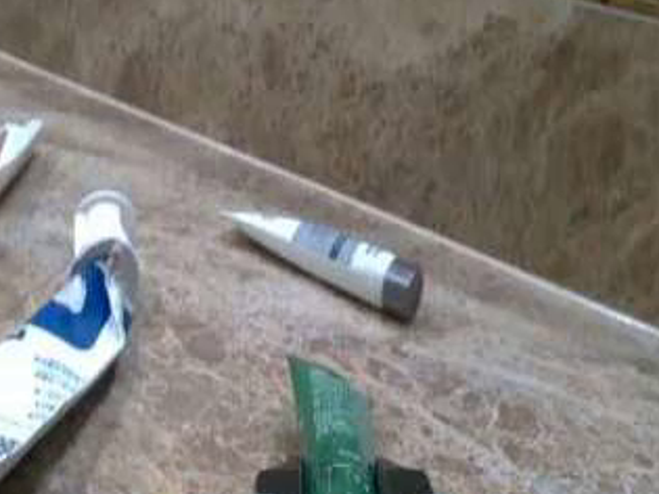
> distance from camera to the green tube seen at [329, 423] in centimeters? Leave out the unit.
22.3
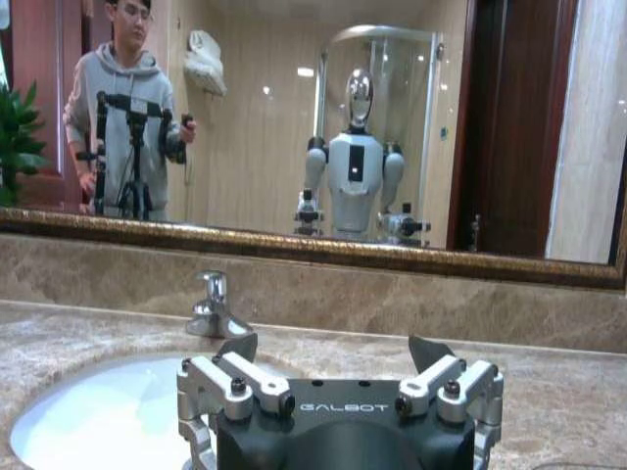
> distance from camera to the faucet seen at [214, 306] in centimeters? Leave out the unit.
33.3
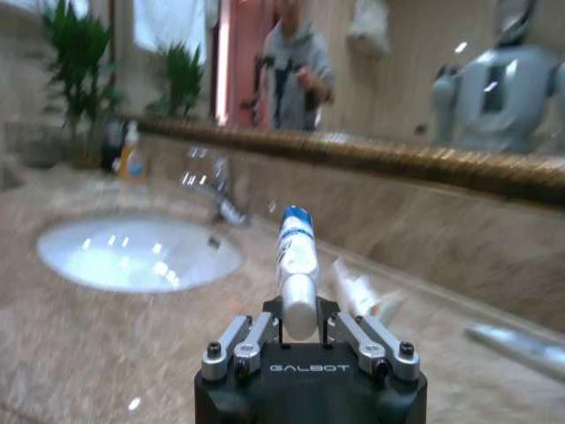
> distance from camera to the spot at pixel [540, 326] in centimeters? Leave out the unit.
40.1
